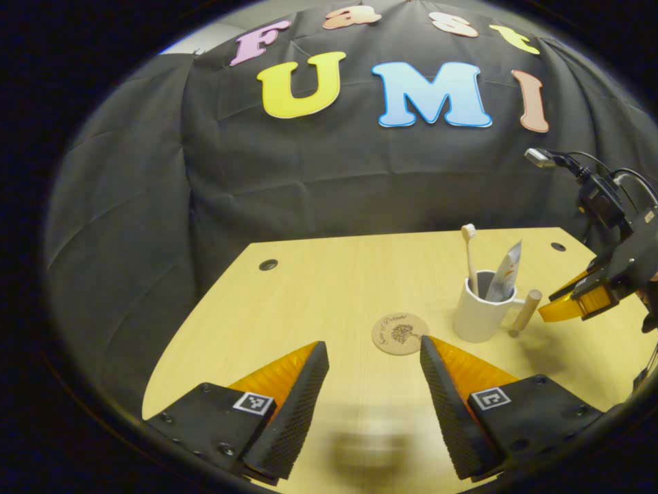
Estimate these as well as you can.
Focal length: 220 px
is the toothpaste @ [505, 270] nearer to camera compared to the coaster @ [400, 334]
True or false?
True

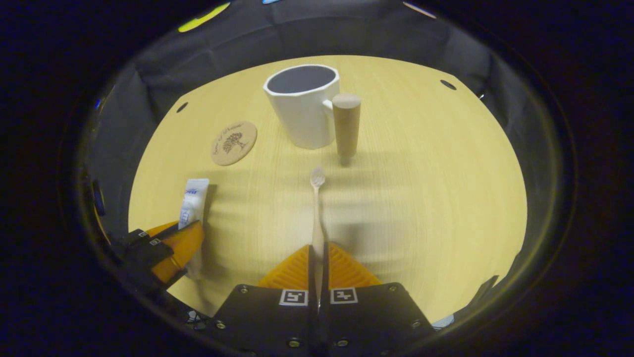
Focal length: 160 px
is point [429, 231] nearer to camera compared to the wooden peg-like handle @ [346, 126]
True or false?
False

